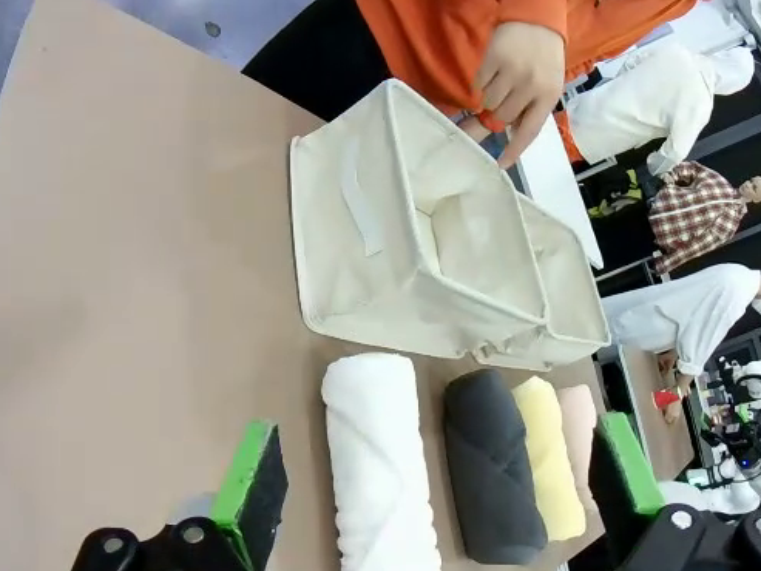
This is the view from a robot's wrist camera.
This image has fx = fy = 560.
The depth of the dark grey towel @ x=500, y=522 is 0.537 m.
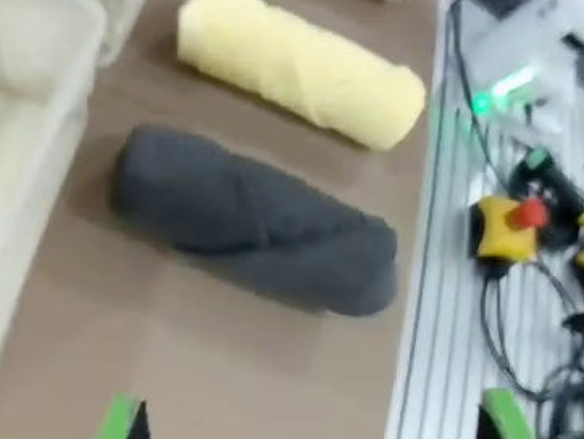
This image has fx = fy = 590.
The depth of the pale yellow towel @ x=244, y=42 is 0.447 m.
